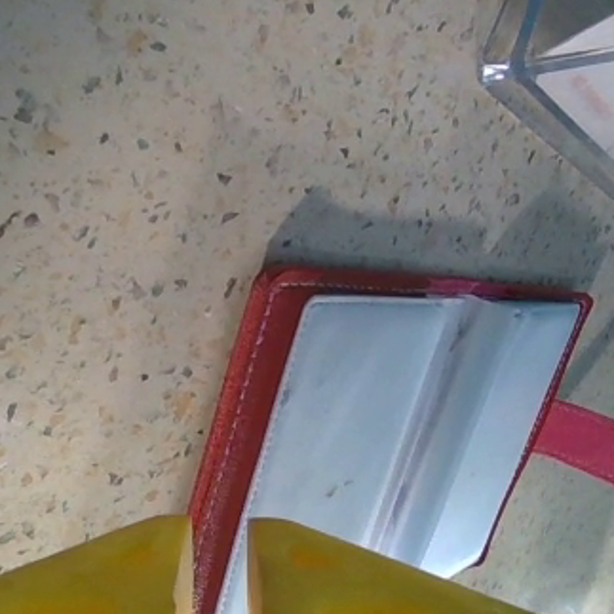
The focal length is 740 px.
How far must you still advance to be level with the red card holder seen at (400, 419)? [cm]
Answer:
I'd say 7.9 cm.
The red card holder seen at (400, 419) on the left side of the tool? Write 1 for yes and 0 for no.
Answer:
0
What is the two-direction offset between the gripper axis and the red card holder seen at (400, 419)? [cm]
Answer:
Shift 4.4 cm right and 3.8 cm down.
